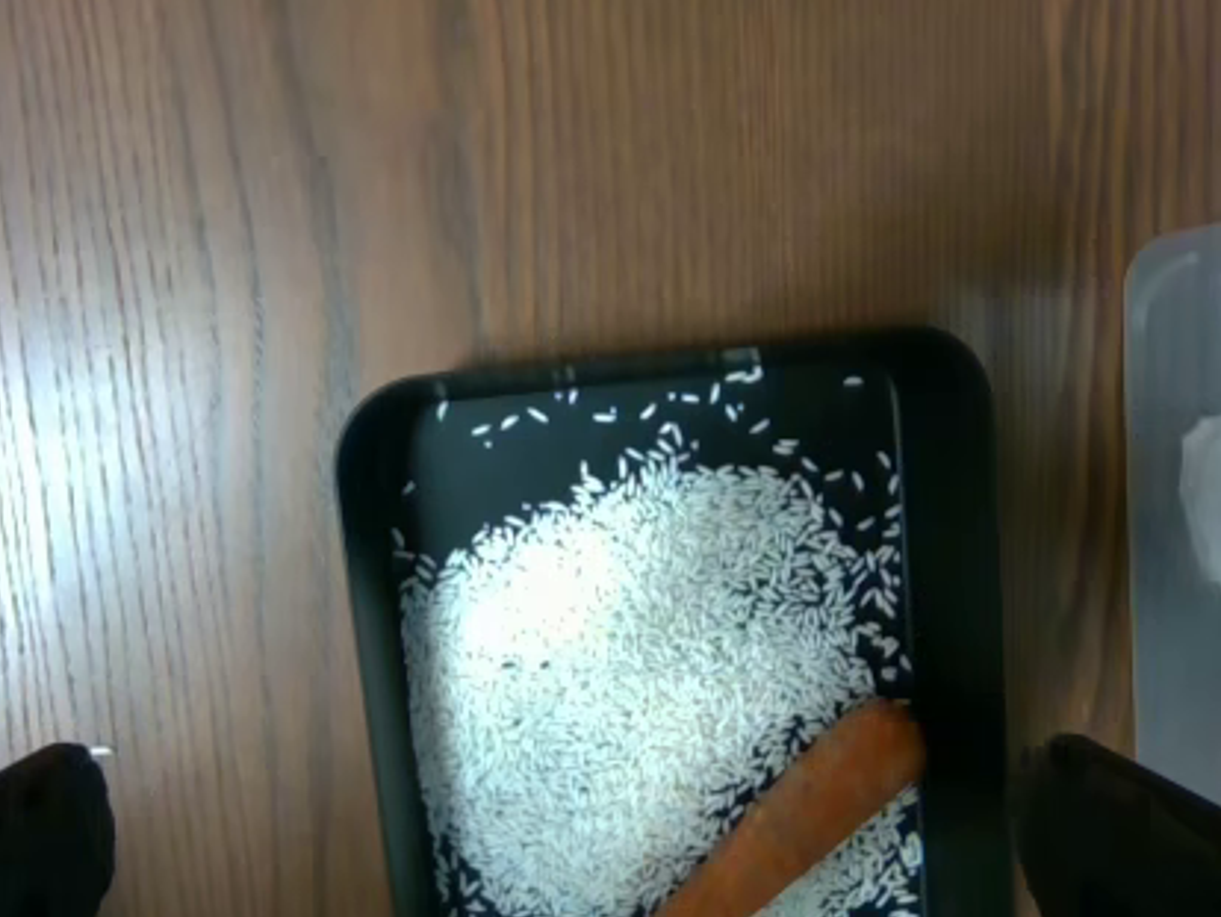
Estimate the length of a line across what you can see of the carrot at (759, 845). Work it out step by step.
Physical span ≈ 2.3 cm
Edges: (740, 822), (789, 881)
Span in pixels = √((789 − 740)² + (881 − 822)²) = 77 px
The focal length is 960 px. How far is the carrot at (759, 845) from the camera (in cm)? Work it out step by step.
Distance = focal length × physical span ÷ span in pixels = 960 × 2.3 ÷ 77 = 28.7 cm
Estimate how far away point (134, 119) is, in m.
0.279
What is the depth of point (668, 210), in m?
0.299
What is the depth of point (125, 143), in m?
0.280
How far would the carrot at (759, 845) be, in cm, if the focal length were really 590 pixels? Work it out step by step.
Distance = focal length × physical span ÷ span in pixels = 590 × 2.3 ÷ 77 = 17.6 cm
